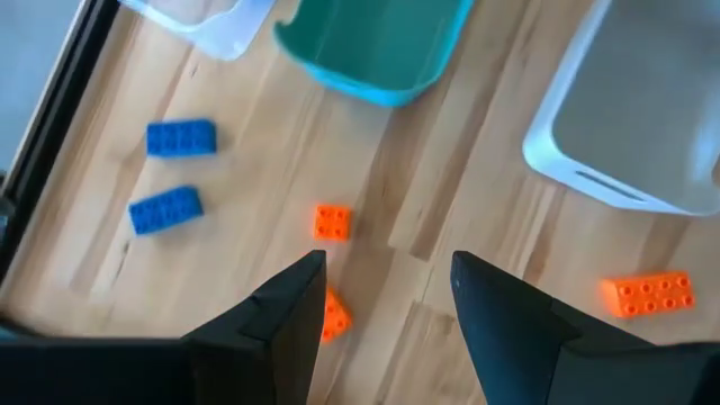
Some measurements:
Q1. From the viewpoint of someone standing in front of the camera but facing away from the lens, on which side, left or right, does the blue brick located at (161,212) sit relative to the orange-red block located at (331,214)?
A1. Left

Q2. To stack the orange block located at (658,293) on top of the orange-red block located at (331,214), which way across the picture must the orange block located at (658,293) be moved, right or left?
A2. Left

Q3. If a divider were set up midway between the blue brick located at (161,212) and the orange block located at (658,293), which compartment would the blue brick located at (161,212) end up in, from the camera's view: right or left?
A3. Left

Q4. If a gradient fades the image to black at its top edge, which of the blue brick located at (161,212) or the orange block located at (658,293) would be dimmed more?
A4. The blue brick

